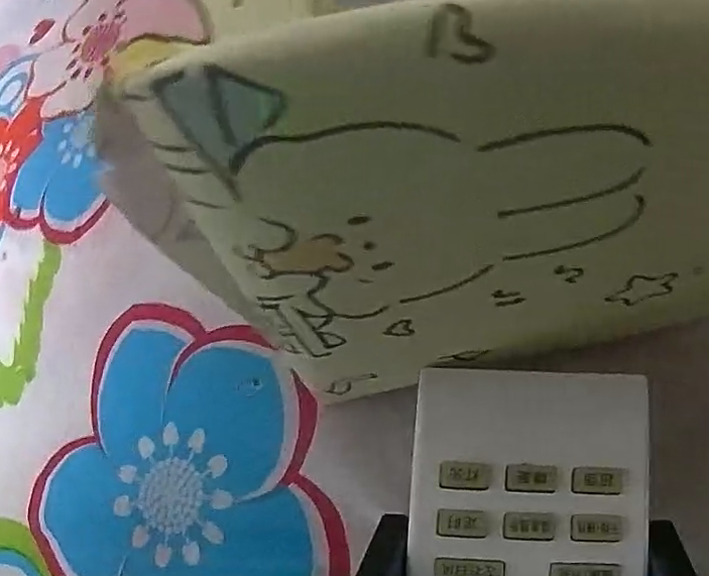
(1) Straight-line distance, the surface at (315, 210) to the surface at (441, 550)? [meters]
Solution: 0.06
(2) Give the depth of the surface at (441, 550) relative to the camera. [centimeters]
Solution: 10
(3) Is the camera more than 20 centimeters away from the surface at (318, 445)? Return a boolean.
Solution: false
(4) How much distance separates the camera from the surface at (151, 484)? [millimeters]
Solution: 138
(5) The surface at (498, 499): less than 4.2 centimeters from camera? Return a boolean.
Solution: false
